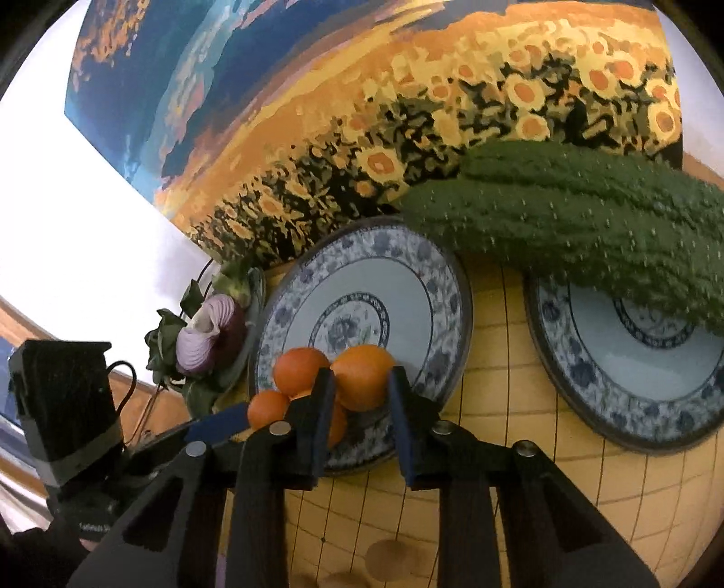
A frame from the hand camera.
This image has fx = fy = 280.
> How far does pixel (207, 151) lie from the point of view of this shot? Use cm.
18.3 cm.
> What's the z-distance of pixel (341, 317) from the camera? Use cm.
Depth: 19.3 cm.
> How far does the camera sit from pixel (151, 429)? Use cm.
Roughly 38.6 cm from the viewpoint.
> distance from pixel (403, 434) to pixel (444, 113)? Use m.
roughly 0.159 m
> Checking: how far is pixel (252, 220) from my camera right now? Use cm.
I'd estimate 24.9 cm.
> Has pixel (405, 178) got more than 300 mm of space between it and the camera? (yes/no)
no
